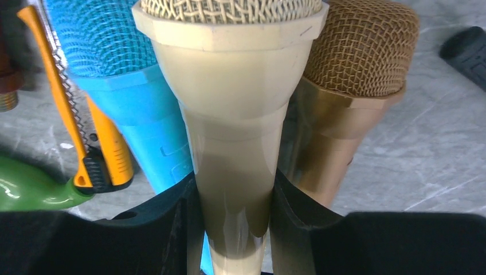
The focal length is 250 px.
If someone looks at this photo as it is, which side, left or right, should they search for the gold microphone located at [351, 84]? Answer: right
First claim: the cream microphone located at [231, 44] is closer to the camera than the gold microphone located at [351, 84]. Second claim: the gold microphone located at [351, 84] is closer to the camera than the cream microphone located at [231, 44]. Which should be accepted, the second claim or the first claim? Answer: the first claim
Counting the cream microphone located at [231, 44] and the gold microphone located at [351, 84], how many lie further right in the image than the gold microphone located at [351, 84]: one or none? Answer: none
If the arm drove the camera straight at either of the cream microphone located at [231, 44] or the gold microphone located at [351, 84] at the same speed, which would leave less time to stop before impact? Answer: the cream microphone
